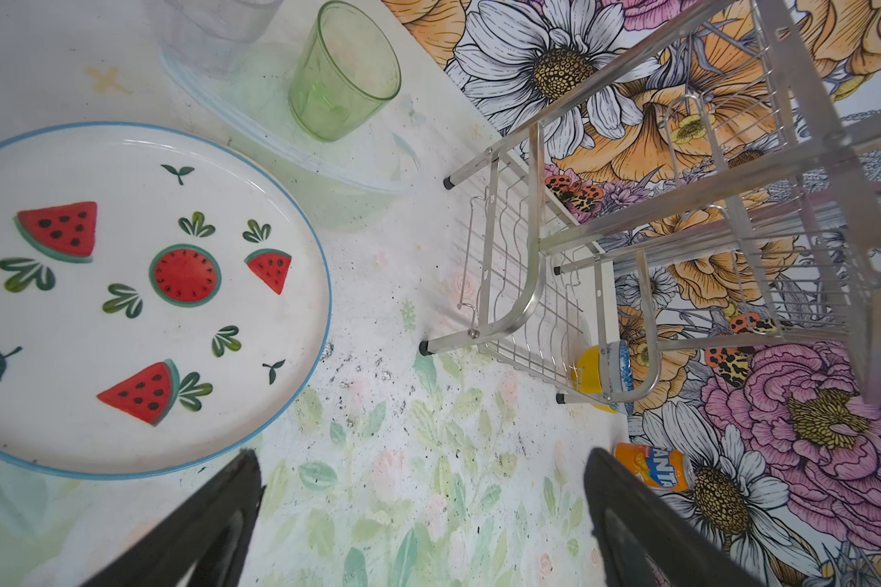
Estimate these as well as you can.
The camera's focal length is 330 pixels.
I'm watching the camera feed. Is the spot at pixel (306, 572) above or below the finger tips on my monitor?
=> below
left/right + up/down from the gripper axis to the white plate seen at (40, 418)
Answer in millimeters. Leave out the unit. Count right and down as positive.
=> [-191, 44]
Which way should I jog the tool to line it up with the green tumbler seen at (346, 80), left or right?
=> left
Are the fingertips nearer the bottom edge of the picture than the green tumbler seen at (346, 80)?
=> yes
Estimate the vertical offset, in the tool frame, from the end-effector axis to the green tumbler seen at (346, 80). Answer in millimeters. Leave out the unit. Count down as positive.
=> -105
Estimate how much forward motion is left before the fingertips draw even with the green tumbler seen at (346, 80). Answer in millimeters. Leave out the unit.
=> 246
